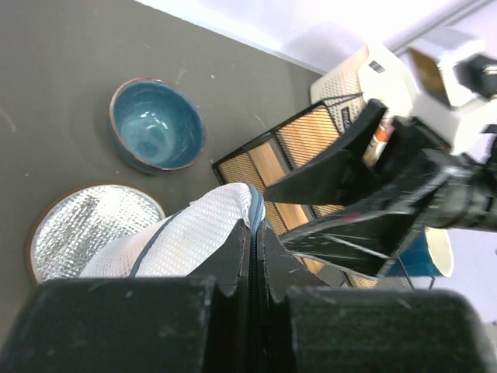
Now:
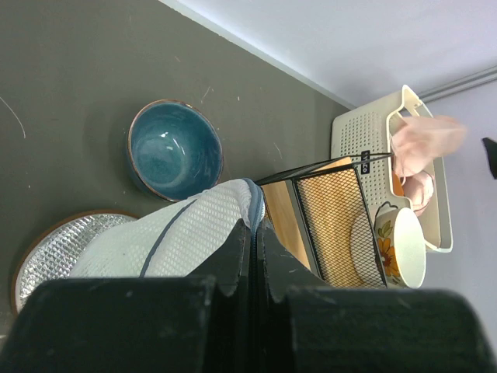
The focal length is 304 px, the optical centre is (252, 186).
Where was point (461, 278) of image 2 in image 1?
hidden
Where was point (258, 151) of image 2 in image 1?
[240, 123]
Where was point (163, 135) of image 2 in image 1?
[144, 115]
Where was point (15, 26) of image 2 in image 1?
out of view
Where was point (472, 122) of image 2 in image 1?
hidden
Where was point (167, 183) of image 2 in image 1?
[156, 158]
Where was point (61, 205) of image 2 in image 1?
[60, 188]
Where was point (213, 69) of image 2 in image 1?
[183, 52]
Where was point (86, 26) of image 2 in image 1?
[54, 24]
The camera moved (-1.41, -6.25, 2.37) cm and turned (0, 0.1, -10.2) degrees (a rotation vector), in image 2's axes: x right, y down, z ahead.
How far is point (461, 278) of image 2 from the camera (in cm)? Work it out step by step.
Same point in image 1: hidden, so can't triangulate
Depth by eye ≈ 79.5 cm
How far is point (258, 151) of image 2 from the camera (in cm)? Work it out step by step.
Same point in image 1: (240, 123)
Lens distortion: small
With the camera's turn undone = (240, 123) rotated by (0, -0.1, 10.2) degrees = (251, 122)
Parallax in y = 122 − 151 = -29 px
Pixels from centre = 122 − 186 = -64 px
Depth = (focal length × move down − pixels from centre × move ahead) ÷ parallax = (304 × (-6.25) − (-64) × 2.37) ÷ (-29) = (-1900 − (-151.68)) ÷ (-29) = -1748.32 ÷ (-29) = 60.3 cm
